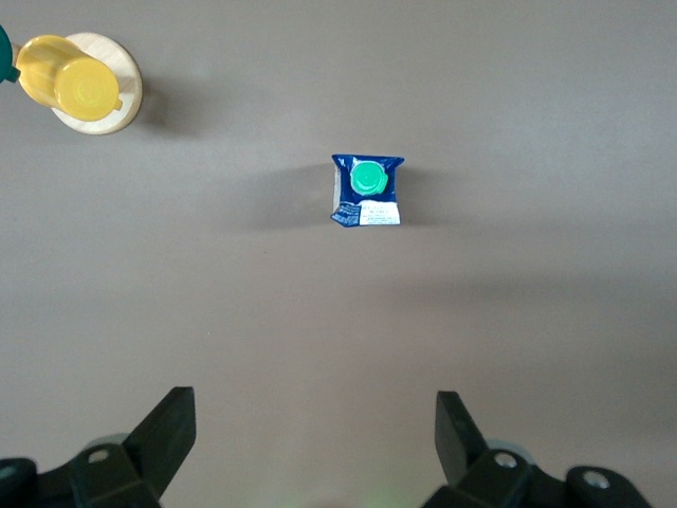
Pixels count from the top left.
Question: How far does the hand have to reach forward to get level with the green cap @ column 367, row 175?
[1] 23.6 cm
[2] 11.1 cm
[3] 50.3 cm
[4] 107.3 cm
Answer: 1

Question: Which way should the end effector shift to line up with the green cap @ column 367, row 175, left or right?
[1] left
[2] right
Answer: 2

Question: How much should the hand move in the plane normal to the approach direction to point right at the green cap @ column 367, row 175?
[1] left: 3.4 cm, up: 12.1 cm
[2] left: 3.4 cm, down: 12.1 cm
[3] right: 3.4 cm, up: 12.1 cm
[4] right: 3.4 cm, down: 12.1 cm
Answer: 3

